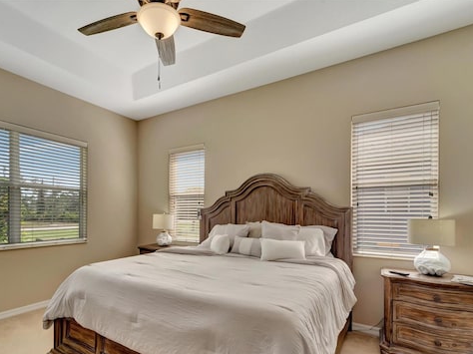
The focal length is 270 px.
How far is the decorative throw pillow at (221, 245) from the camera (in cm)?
314.3
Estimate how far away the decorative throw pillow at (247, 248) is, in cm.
300.4
